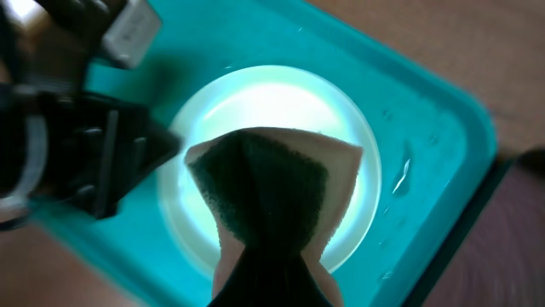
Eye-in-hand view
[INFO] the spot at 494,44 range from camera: 24.2 cm.
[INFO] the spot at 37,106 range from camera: 13.5 cm.
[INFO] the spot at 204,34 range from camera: 26.1 cm.
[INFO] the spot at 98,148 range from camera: 14.1 cm.
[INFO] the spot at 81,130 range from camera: 14.2 cm.
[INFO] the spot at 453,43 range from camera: 24.5 cm.
